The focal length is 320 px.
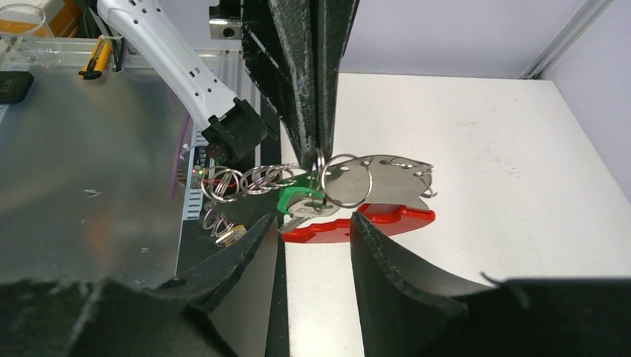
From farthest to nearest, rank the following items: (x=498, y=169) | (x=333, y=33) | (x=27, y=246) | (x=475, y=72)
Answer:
(x=475, y=72) > (x=498, y=169) > (x=27, y=246) > (x=333, y=33)

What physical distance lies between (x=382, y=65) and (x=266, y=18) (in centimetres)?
70.5

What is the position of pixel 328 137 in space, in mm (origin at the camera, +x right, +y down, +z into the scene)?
(5, -19, 139)

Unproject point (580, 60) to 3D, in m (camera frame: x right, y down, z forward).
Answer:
(0.619, -0.282, 0.744)

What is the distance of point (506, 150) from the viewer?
0.675m

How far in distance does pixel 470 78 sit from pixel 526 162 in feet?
0.811

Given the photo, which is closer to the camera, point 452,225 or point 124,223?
point 124,223

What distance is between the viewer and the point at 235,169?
546 millimetres

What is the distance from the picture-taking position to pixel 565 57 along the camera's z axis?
77.9 centimetres

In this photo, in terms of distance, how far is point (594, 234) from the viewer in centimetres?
59.7

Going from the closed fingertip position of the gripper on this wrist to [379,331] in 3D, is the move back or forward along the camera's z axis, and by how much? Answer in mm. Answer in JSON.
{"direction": "back", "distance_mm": 67}

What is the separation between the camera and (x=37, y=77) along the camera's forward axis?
0.631 meters

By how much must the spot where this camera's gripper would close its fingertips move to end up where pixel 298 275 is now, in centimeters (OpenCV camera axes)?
(-2.6, 12.9, 35.1)

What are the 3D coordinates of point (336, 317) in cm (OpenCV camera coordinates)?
(3.1, 20.4, 47.6)

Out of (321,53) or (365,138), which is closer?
(321,53)

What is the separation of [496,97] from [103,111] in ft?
2.787

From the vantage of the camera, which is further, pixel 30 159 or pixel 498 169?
pixel 498 169

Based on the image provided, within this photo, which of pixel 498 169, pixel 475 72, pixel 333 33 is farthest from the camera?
pixel 475 72

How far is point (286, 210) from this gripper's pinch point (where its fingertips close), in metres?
0.014

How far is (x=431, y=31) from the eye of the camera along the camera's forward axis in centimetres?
73.3

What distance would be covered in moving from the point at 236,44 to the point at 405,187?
0.698m

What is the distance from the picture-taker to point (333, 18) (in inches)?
5.17

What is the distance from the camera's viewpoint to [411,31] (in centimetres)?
72.8

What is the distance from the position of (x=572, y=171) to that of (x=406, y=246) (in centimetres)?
42.6

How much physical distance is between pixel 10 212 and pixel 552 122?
1.067 metres

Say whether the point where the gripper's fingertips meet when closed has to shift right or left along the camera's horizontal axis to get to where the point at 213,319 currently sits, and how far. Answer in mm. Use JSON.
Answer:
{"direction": "left", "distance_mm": 17}

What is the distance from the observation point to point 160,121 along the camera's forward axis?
0.613m
